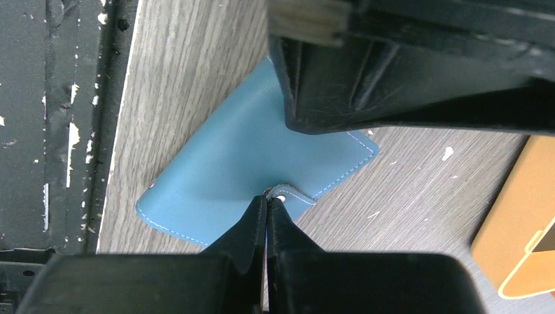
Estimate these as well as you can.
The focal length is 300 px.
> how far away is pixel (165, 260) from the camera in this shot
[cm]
3.3
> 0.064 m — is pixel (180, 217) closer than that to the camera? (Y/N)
N.
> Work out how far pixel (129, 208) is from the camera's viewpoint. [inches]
6.8
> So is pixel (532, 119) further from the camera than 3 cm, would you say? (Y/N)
Y.
